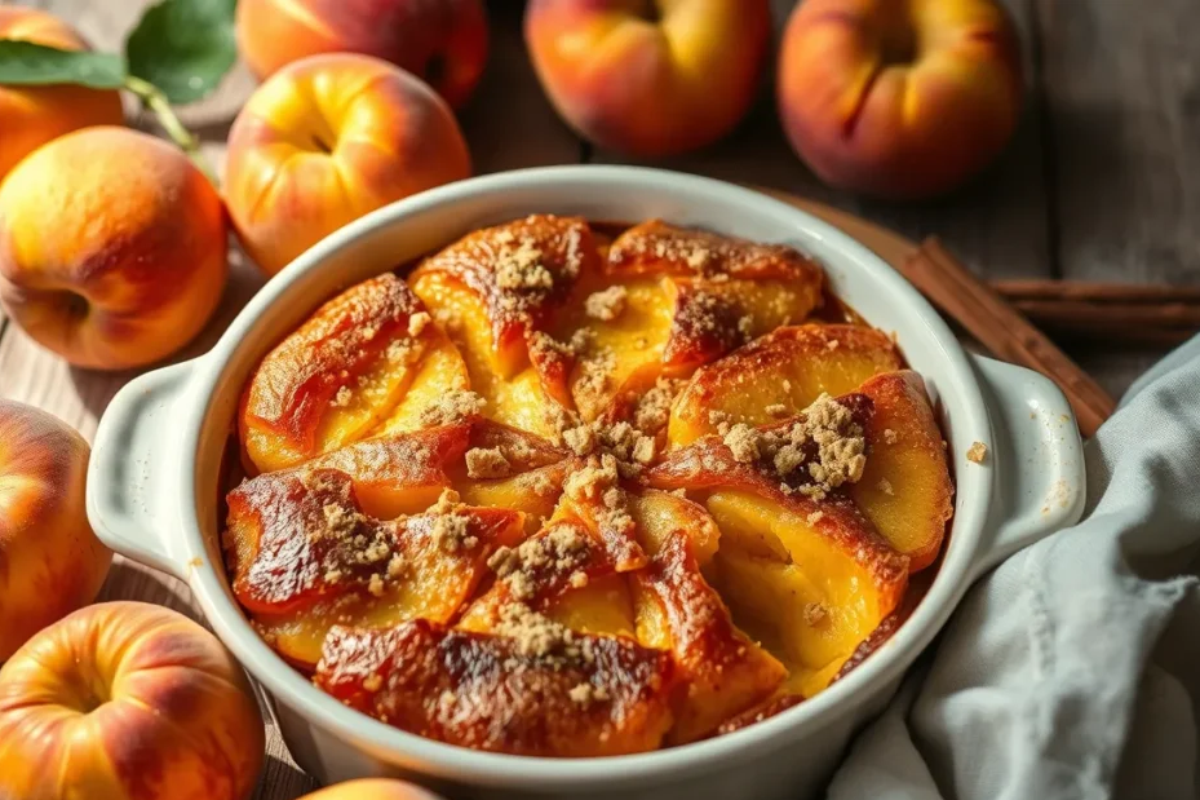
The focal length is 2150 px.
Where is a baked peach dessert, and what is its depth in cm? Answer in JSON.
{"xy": [583, 491], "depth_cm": 56.5}
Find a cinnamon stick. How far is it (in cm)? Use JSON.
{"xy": [1003, 327], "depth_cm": 66.5}
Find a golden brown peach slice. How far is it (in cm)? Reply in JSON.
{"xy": [505, 688], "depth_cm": 52.9}
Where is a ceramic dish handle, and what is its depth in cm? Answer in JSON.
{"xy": [1030, 459], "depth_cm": 57.9}
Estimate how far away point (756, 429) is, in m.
0.57
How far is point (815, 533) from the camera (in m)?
0.56
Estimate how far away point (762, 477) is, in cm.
56.3
